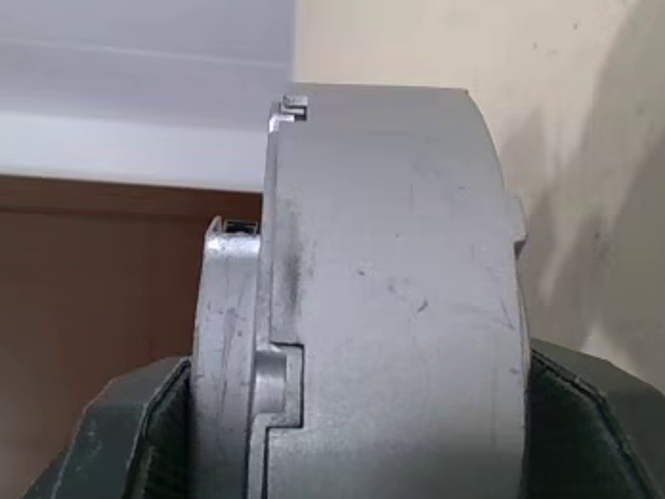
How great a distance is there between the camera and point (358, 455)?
0.260ft

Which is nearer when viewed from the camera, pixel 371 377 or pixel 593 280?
pixel 371 377

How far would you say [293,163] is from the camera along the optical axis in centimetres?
9.9

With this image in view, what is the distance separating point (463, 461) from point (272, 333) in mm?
25

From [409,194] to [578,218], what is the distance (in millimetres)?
114

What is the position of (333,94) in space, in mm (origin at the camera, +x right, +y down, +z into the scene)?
(0, -23, 116)

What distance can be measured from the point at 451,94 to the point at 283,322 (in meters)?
0.054

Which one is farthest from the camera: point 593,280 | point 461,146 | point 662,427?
point 593,280

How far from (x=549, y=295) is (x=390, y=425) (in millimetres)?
141

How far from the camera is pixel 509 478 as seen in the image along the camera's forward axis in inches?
3.18

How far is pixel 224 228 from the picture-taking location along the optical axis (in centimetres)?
11.0

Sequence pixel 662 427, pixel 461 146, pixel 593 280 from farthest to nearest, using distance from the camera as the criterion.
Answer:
pixel 593 280, pixel 461 146, pixel 662 427

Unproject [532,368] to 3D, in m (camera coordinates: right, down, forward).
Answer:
(0.024, 0.015, 0.093)

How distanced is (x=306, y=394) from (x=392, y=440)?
0.010 meters

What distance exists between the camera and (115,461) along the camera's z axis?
0.071 metres

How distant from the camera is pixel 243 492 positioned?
0.086 m

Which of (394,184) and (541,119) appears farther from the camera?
(541,119)

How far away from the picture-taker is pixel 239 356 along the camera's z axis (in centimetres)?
9.2

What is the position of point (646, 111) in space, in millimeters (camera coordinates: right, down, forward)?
(69, -30, 174)

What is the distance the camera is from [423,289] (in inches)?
3.39

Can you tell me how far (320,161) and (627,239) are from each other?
0.339ft

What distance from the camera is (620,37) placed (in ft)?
0.609
